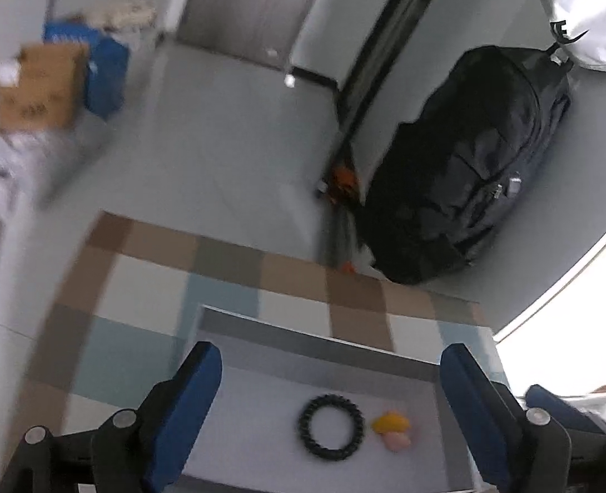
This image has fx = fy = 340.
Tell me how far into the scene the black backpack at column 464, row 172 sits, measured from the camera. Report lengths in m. Somewhere near 0.446 meters.
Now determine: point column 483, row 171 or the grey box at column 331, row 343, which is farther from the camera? Point column 483, row 171.
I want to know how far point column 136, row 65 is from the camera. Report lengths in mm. Roughly 1153 millimeters.
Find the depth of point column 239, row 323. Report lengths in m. 0.198 meters or so.
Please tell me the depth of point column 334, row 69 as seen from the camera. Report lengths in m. That's 2.226 meters.
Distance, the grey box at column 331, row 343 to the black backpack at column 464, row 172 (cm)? Around 36.2 centimeters.
